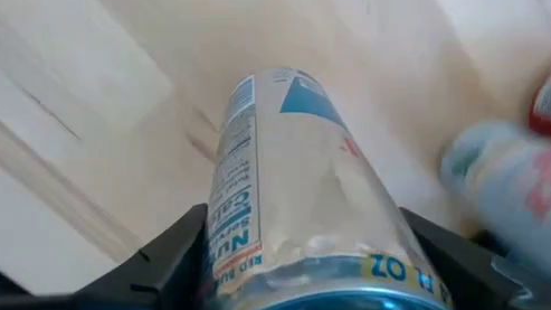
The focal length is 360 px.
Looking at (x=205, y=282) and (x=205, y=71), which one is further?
(x=205, y=71)

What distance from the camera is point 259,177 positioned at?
8.6 centimetres

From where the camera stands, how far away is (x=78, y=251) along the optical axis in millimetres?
254

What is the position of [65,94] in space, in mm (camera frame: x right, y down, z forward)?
(-122, -35, 213)

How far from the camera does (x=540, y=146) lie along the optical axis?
0.181 meters

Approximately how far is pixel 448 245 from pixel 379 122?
0.508ft

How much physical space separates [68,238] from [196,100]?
0.136m

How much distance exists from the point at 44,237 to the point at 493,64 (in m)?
0.311

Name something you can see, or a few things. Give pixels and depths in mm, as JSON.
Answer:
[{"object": "silver soda can", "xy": [287, 197], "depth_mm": 77}]

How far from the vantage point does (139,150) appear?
0.745 ft

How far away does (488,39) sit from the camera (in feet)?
0.677

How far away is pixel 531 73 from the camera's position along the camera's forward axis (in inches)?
8.44

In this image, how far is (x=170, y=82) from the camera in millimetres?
212

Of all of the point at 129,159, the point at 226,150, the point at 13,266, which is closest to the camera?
the point at 226,150

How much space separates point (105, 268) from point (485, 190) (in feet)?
0.828

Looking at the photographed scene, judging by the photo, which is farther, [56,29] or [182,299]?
[56,29]

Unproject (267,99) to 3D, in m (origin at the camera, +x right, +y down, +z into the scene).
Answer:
(-0.003, -0.019, 0.123)

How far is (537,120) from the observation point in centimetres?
21.4
